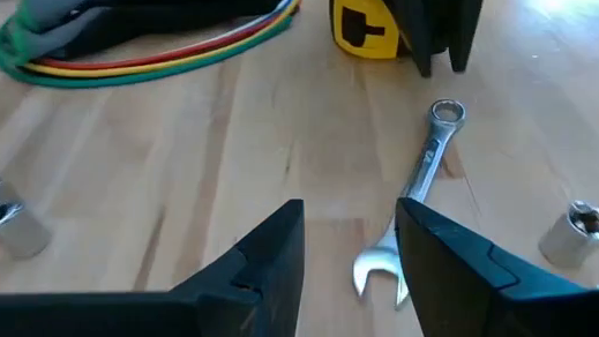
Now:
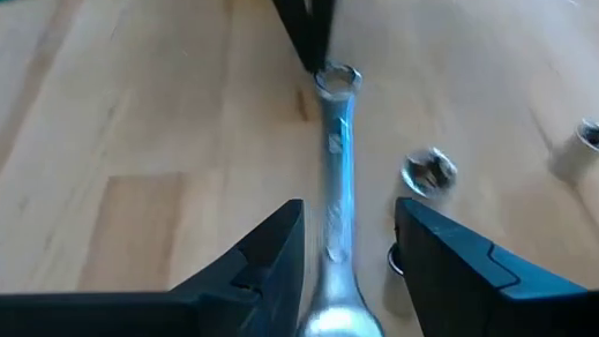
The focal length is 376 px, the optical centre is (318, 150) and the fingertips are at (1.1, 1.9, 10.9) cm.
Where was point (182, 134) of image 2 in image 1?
[351, 187]
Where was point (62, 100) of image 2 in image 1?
[246, 156]
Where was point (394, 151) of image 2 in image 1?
[533, 206]
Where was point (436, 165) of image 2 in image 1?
[593, 215]
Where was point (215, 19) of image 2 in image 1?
[353, 93]
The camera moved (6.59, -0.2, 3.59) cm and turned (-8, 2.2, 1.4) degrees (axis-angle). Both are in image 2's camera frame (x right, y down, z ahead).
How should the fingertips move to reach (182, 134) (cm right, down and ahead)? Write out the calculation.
In image 1: (351, 187)
Lens distortion: small
Corrected for the turn = (351, 187) rotated by (8, -2.2, -1.4) degrees = (337, 134)
Parallax in x = 337 - 182 = 155 px
Pixels from centre = 337 - 318 = 19 px
Depth = (focal length * move right - pixels from centre * move ahead) / parallax = (376 * 6.59 - 19 * 3.59) / 155 = (2477.84 - 68.21) / 155 = 2409.63 / 155 = 15.5 cm
Right of the camera = (x - centre x) * depth / focal length = (182 - 318) * 15.5 / 376 = -5.6 cm
Down from the camera = (y - centre y) * depth / focal length = (134 - 150) * 15.5 / 376 = -0.7 cm
From the fingertips = (right, down, depth) - fingertips = (-5.6, -0.7, 15.5) - (1.1, 1.9, 10.9) = (-6.7, -2.6, 4.6) cm
Between the fingers? no
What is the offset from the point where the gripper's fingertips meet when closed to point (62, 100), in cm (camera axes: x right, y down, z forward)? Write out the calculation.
In image 1: (246, 156)
Lens distortion: small
Corrected for the turn = (246, 156) rotated by (8, -2.2, -1.4) degrees = (230, 105)
Parallax in x = 230 - 62 = 168 px
Pixels from centre = 230 - 318 = -88 px
Depth = (focal length * move right - pixels from centre * move ahead) / parallax = (376 * 6.59 - (-88) * 3.59) / 168 = (2477.84 - (-315.92)) / 168 = 2793.76 / 168 = 16.6 cm
Right of the camera = (x - centre x) * depth / focal length = (62 - 318) * 16.6 / 376 = -11.3 cm
Down from the camera = (y - centre y) * depth / focal length = (100 - 150) * 16.6 / 376 = -2.2 cm
From the fingertips = (right, down, depth) - fingertips = (-11.3, -2.2, 16.6) - (1.1, 1.9, 10.9) = (-12.4, -4.1, 5.7) cm
Between the fingers? no
